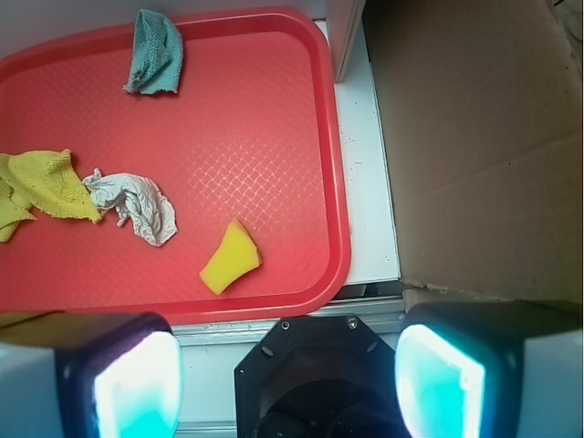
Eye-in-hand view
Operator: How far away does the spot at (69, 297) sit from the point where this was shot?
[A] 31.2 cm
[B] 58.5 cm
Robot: [A] 31.2 cm
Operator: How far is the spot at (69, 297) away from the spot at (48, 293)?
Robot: 2.6 cm.
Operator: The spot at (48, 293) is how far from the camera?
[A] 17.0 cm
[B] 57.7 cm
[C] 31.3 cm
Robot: [C] 31.3 cm
